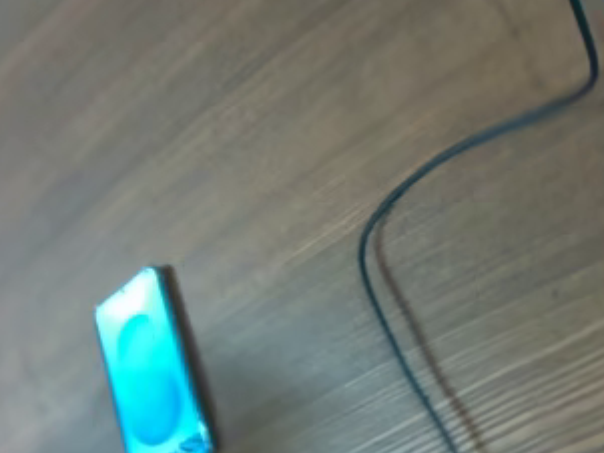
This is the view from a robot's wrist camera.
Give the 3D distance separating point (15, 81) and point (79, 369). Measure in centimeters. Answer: 31.4 cm.
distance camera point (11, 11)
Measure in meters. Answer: 0.669 m.
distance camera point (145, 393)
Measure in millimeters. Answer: 449 mm.
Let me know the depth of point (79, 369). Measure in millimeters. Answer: 509 mm.
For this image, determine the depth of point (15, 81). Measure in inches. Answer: 26.6 in.
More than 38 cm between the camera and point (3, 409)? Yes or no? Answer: Yes.
